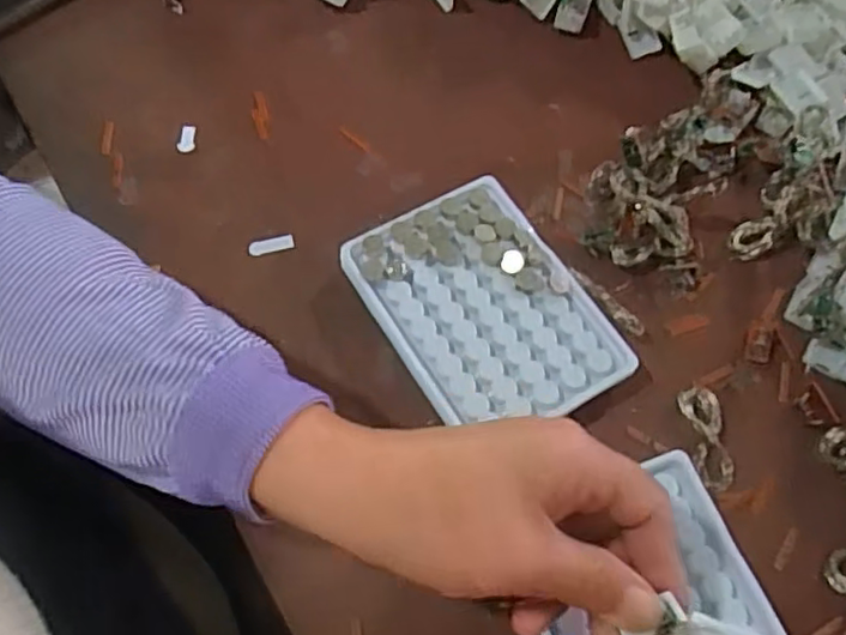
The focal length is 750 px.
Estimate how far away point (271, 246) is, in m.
0.396
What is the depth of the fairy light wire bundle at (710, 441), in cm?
35.6
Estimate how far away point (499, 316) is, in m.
0.366
